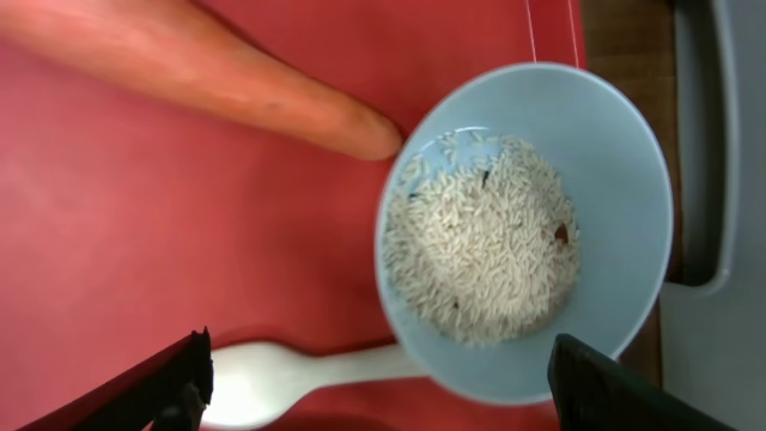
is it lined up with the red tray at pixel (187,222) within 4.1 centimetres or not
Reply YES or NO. NO
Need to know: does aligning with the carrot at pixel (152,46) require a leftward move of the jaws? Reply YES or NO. YES
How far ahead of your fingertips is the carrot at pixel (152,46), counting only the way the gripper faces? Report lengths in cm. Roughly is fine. 5 centimetres
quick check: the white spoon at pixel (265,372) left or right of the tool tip Left
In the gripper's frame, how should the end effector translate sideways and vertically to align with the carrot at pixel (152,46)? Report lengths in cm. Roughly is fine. 7 centimetres left; 7 centimetres up
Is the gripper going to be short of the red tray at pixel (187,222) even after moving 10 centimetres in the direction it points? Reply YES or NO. NO
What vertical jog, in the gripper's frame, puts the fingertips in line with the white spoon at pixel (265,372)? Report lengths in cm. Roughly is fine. 5 centimetres down
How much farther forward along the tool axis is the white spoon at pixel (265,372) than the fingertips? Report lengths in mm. 39 millimetres
